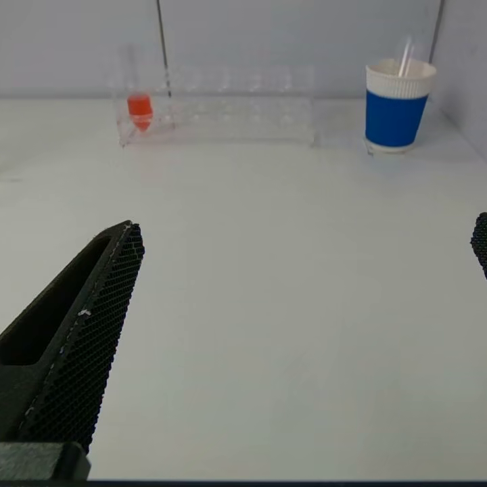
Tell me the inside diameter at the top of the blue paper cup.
roughly 7 centimeters

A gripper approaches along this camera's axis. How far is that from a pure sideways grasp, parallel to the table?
roughly 36°

